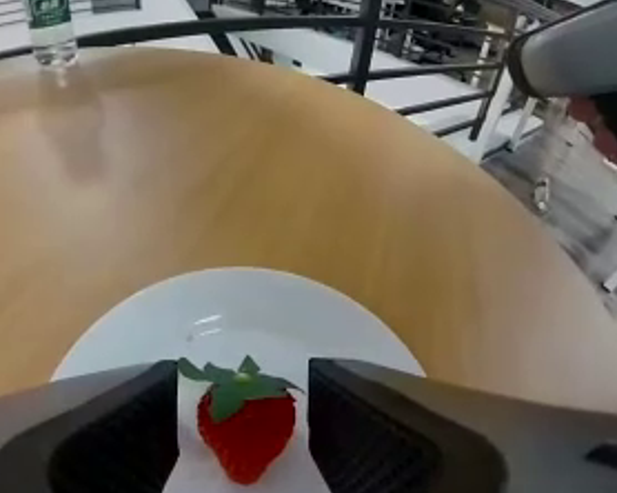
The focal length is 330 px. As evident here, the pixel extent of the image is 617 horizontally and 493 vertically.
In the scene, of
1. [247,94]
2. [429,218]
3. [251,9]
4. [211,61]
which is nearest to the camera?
[429,218]

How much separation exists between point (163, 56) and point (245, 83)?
16.5 cm

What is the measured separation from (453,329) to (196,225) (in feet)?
0.477

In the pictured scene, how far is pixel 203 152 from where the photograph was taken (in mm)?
237

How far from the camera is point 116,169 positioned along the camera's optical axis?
0.667 ft

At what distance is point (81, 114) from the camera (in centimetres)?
25.3

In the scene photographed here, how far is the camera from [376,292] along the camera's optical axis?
0.173 meters

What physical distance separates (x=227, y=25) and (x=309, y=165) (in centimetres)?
59.9

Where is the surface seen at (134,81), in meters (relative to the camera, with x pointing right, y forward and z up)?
(-0.199, 0.323, 0.193)

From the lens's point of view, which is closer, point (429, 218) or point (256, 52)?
point (429, 218)

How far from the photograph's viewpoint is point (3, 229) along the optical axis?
0.474ft

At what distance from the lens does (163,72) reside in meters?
0.357

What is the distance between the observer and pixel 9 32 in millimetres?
2796

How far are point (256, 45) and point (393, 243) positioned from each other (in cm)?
492.6

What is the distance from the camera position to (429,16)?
3.089 m

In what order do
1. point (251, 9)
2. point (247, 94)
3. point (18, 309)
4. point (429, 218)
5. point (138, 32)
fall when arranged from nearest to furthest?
point (18, 309)
point (429, 218)
point (247, 94)
point (138, 32)
point (251, 9)

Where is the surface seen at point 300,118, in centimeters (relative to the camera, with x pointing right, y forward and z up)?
(-0.5, 30.6, 12.2)

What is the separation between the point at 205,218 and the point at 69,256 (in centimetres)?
7.9

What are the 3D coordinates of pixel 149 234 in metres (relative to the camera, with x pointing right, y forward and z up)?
(-0.086, 0.169, 0.005)

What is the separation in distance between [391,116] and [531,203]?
1889mm

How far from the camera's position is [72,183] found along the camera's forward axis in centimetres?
18.5

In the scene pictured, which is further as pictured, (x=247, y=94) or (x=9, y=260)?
(x=247, y=94)

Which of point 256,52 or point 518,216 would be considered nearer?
point 518,216
